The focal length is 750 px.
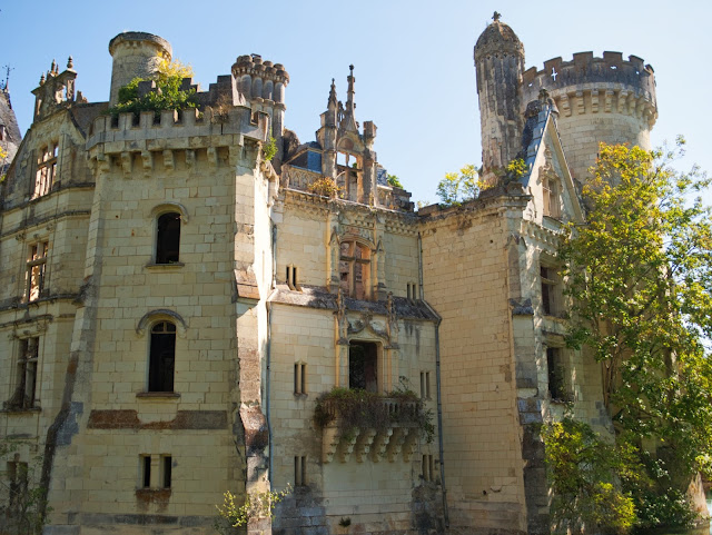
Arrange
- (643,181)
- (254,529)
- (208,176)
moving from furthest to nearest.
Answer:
(643,181) > (208,176) > (254,529)

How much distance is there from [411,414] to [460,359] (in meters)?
3.05

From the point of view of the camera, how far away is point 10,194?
1086 inches

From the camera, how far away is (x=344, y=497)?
2361 centimetres

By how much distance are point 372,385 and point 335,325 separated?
2.72 meters

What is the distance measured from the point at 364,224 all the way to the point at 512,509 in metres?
11.0

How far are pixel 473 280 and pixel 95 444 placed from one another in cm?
1386

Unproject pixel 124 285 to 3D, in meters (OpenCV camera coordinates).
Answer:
(-6.62, 0.51, 21.36)

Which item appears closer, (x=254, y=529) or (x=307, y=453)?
(x=254, y=529)

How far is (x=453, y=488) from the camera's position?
84.4ft

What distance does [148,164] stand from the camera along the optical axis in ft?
72.4

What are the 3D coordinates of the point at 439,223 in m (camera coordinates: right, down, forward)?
(3.18, -1.69, 28.36)

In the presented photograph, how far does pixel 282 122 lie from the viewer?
31.7 meters

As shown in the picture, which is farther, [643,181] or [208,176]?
[643,181]

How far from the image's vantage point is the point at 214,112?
2216 cm

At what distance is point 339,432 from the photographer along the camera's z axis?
2352 centimetres

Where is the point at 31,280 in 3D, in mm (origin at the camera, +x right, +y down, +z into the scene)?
(-11056, 455, 25531)

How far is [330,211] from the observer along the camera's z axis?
2656cm

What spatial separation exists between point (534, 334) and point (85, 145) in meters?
16.3

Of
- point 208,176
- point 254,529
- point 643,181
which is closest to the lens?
point 254,529

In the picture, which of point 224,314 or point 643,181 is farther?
point 643,181

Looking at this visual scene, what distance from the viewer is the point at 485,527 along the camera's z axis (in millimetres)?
24562

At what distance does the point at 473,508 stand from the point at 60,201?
17.1 metres
